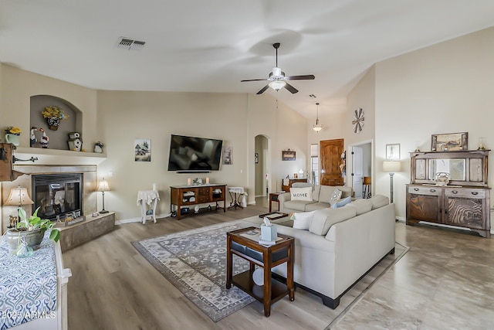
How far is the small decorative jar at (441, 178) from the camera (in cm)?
509.8
